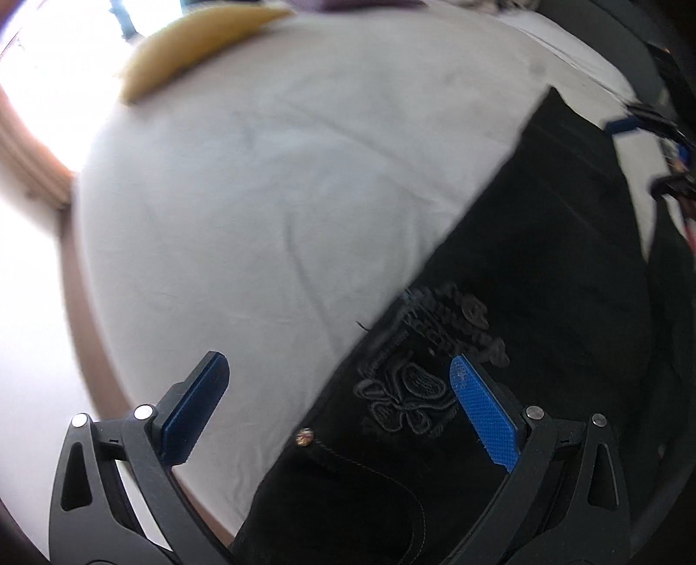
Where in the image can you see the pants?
[543,325]

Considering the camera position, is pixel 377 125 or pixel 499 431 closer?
pixel 499 431

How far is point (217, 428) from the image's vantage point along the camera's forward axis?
17.0 cm

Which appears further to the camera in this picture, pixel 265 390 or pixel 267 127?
pixel 267 127

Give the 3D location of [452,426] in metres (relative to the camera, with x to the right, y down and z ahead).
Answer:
(0.081, 0.101, 0.157)

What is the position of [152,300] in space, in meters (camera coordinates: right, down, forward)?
(-0.173, 0.017, 0.208)

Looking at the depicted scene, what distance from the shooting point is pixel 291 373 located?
18.3cm

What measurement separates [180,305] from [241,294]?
6.0cm

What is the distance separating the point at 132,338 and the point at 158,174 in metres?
0.207

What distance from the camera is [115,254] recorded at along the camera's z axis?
23.0cm

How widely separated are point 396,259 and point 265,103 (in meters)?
0.289

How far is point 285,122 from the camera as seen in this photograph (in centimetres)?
28.2

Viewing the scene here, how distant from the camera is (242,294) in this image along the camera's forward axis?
8.09 inches

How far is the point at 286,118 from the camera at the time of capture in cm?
28.4

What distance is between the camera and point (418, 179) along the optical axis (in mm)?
239

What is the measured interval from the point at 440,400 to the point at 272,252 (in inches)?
6.77

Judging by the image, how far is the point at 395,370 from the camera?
17.1cm

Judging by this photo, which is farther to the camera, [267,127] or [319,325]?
[267,127]
